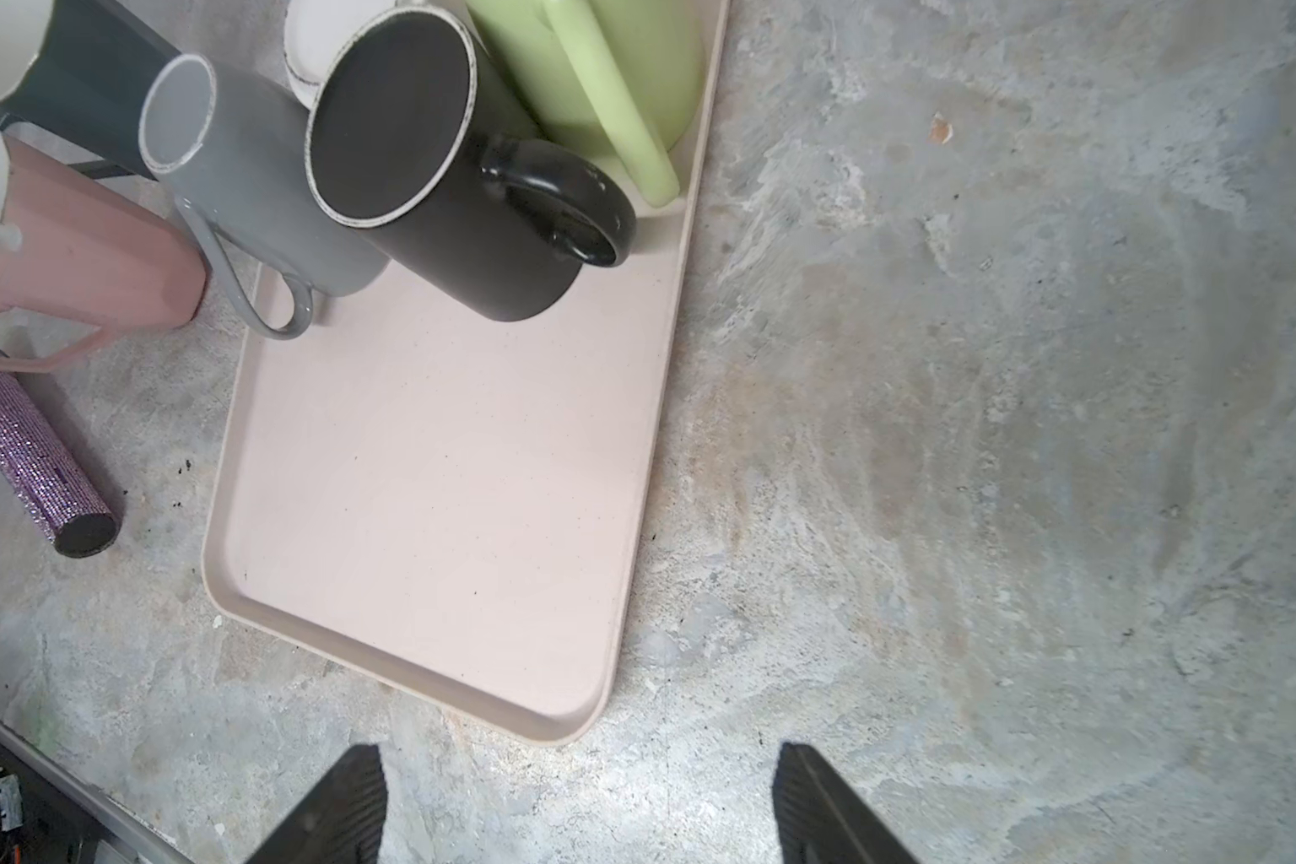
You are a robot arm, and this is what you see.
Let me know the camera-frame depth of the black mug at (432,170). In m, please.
The camera is separated from the black mug at (432,170) by 0.194m.

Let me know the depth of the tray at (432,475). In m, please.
The camera is separated from the tray at (432,475) by 0.298m.

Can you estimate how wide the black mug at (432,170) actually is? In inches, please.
The true width of the black mug at (432,170) is 2.8in.

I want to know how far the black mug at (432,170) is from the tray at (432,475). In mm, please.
The black mug at (432,170) and the tray at (432,475) are 147mm apart.

